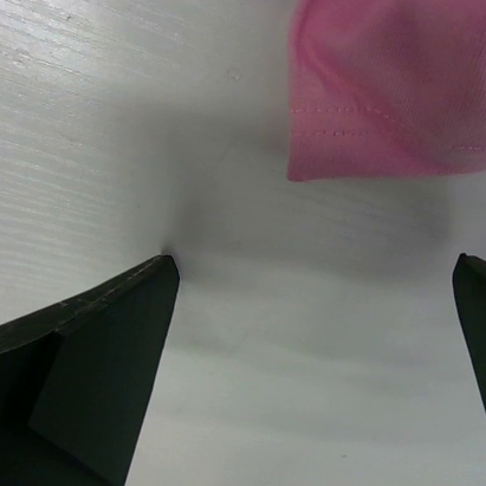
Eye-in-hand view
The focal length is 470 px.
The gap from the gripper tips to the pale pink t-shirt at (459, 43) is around eighty-four millimetres.
